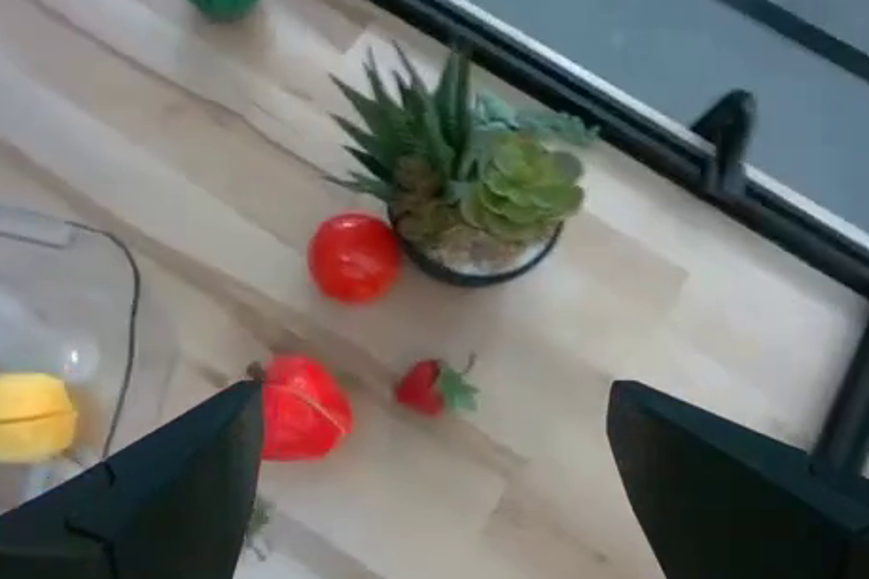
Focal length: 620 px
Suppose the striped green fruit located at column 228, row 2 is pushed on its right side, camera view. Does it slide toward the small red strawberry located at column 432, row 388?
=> no
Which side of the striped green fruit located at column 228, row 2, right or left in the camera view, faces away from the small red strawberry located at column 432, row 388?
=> left
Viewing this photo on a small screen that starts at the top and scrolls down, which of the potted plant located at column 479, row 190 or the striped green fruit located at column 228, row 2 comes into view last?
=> the potted plant
